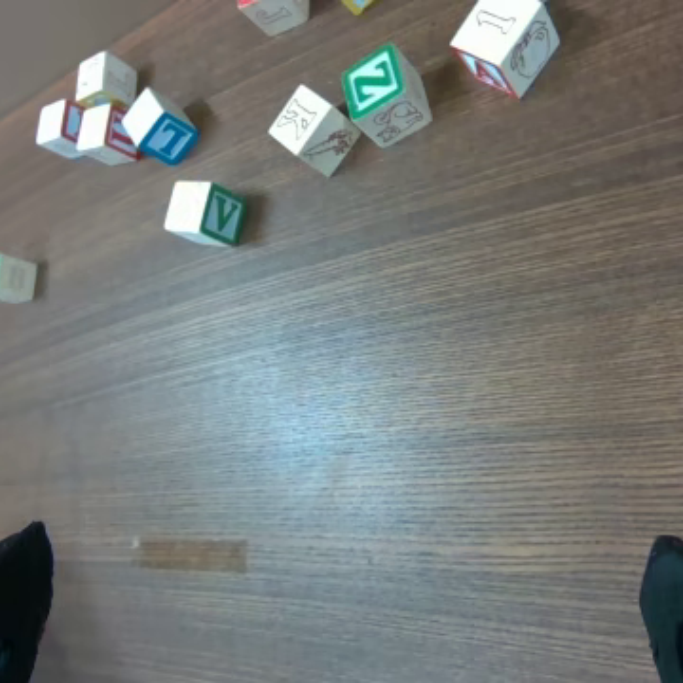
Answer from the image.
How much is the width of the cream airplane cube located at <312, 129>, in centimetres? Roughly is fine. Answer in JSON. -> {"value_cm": 4}
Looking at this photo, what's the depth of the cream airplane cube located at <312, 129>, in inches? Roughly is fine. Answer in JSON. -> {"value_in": 12}
